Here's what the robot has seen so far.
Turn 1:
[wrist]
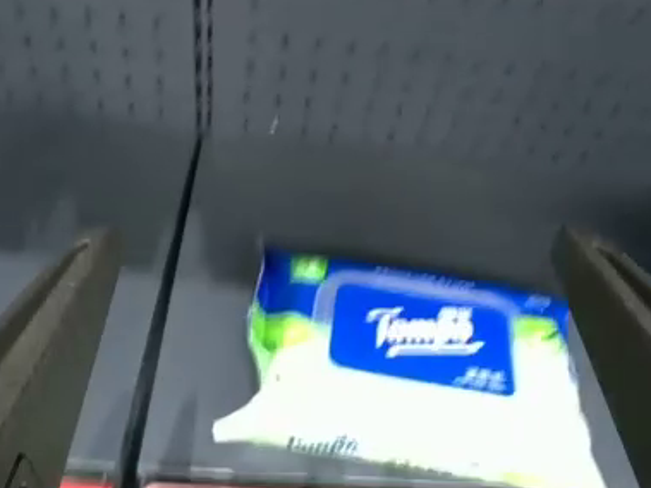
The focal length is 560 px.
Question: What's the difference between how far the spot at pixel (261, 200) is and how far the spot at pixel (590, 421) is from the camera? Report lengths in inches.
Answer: 3.6 inches

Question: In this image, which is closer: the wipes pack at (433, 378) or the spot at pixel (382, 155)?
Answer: the wipes pack at (433, 378)

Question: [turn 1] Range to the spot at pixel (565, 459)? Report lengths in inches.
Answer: 10.9 inches

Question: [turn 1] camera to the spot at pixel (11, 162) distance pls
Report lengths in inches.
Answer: 16.3 inches

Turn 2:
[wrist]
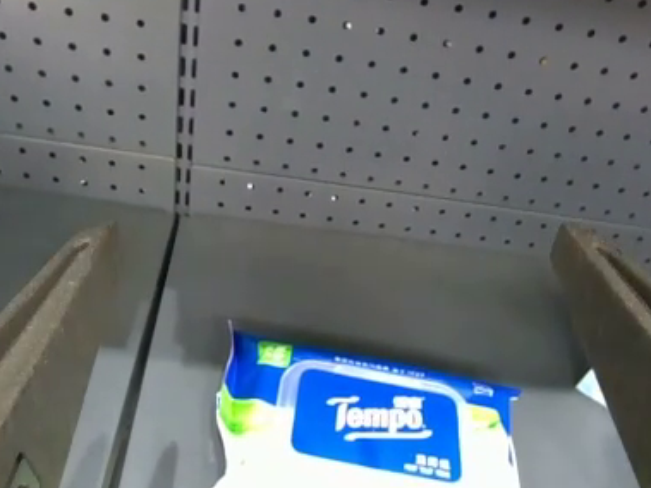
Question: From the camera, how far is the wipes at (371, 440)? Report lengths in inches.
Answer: 12.3 inches

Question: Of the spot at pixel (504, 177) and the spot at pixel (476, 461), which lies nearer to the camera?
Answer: the spot at pixel (476, 461)

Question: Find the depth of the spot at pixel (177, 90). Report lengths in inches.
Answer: 17.0 inches

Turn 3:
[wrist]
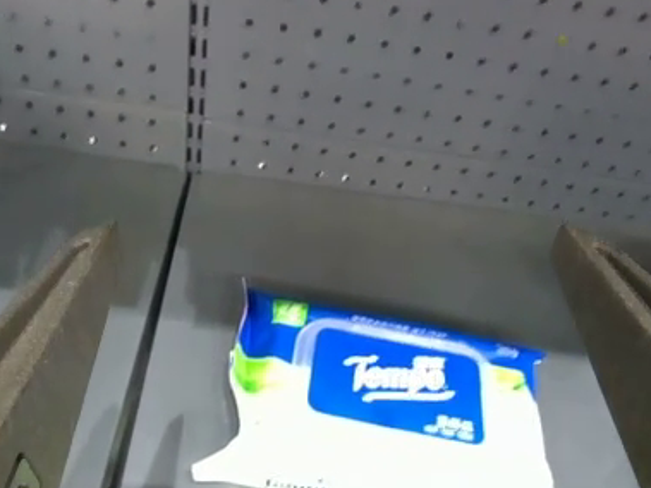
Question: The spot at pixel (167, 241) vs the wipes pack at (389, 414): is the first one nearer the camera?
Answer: no

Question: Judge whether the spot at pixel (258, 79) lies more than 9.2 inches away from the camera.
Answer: yes

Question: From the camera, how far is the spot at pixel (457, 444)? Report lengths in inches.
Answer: 11.6 inches

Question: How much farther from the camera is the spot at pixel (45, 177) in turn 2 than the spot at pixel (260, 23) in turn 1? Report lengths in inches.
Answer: 2.5 inches

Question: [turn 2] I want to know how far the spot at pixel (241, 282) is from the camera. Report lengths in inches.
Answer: 17.9 inches

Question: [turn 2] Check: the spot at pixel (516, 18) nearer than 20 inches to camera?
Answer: yes

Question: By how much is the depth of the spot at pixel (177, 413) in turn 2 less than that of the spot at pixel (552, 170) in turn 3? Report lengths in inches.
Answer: 5.8 inches

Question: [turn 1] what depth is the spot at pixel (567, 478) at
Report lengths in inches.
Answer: 10.9 inches

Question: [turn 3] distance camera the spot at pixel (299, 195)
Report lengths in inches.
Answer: 19.4 inches

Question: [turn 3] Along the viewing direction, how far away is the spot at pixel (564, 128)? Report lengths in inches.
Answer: 18.6 inches

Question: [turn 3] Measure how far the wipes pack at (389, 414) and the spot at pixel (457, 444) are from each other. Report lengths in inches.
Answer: 1.5 inches

